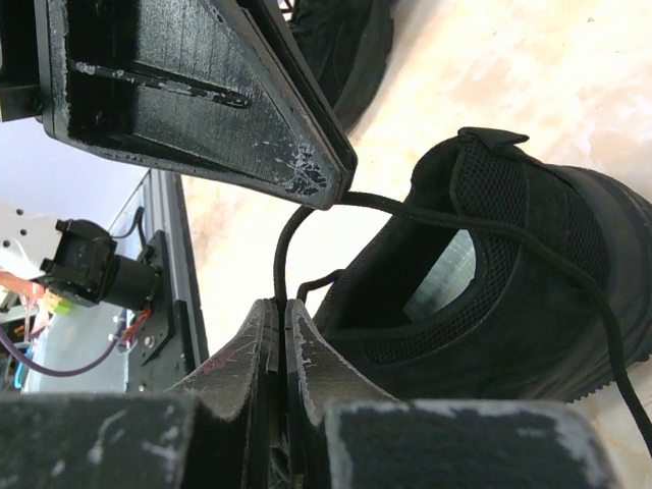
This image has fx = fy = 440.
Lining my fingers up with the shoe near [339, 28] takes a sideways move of 1.7 inches to the right.
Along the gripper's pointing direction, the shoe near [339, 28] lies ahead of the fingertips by 11.7 inches.
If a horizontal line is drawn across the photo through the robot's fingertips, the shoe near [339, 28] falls above it.
